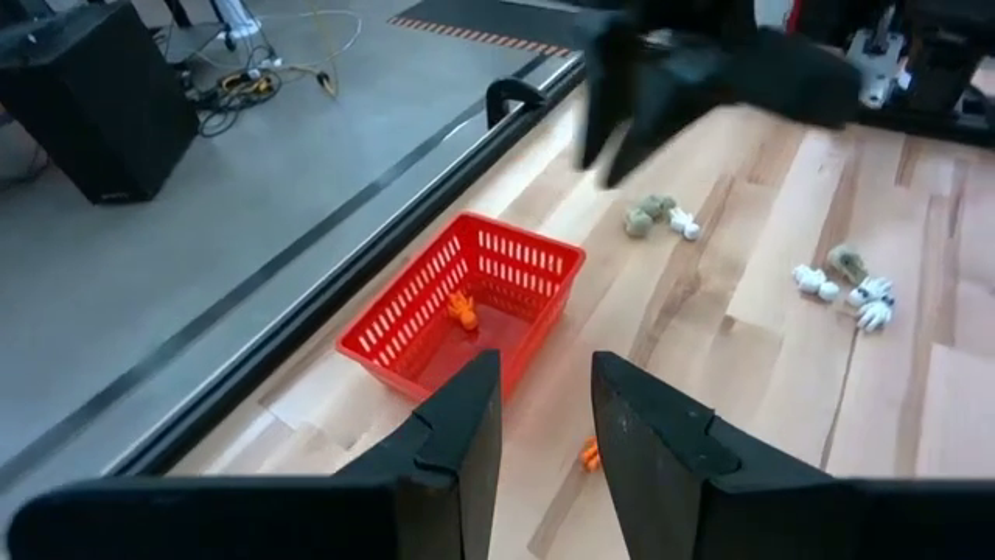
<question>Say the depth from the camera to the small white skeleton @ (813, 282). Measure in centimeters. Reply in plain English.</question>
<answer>The distance between the lens and the small white skeleton @ (813, 282) is 38.5 cm.</answer>
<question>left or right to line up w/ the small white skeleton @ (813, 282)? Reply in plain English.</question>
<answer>Relative to my fingers, the small white skeleton @ (813, 282) is on my right.</answer>
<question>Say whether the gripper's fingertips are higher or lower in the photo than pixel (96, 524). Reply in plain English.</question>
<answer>In the photo, the gripper's fingertips appear higher than pixel (96, 524).</answer>
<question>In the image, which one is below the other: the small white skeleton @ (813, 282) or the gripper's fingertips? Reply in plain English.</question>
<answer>The gripper's fingertips appear below the small white skeleton @ (813, 282) in the image.</answer>
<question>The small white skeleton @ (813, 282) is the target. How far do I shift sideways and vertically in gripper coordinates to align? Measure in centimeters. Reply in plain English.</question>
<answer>In the end effector's frame, pointing the fingers straight at the small white skeleton @ (813, 282) calls for a shift of 22.9 cm to the right and 7.4 cm down.</answer>
